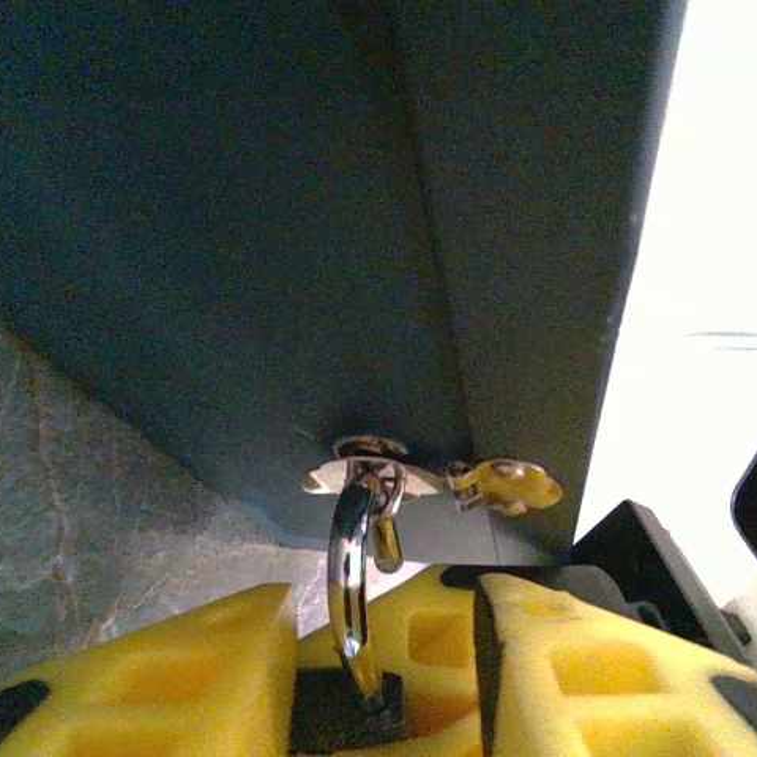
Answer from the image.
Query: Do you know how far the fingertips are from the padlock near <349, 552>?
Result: 1.6 centimeters.
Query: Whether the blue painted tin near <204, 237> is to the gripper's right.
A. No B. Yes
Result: A
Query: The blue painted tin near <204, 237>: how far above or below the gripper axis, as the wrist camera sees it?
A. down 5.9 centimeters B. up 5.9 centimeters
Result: B
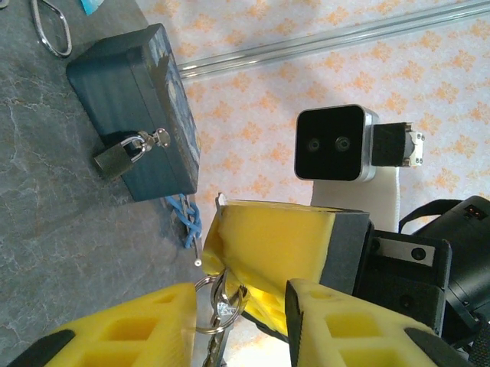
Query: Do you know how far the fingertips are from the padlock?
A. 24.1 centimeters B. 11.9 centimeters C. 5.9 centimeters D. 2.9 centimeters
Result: A
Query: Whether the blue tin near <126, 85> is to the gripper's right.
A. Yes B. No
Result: B
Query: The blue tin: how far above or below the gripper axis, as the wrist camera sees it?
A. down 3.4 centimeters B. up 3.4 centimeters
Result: B
